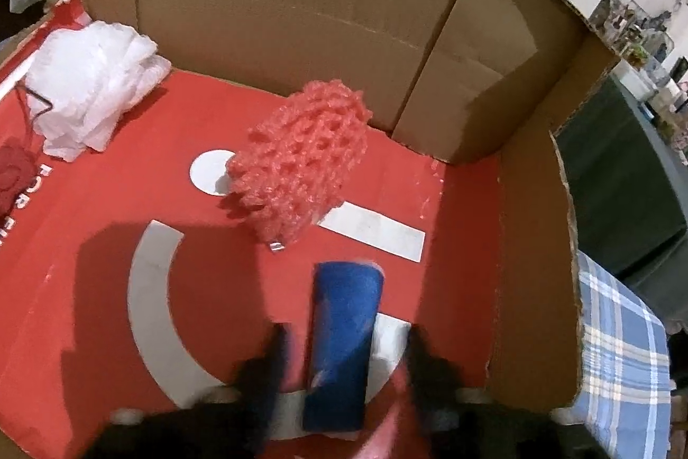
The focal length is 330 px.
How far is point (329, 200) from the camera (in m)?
0.152
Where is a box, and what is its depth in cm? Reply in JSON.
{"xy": [468, 59], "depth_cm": 14.6}
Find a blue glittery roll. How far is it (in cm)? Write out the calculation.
Pixel: (348, 290)
Opposite edges: (312, 345), (370, 350)
Apparent span = √((370 - 312)² + (350 - 345)²) = 58 px
Real span ≈ 2.4 cm
Depth = focal length · real span / apparent span = 330 · 2.4 / 58 = 13.7 cm
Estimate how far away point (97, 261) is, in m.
0.126
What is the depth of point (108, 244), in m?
0.132
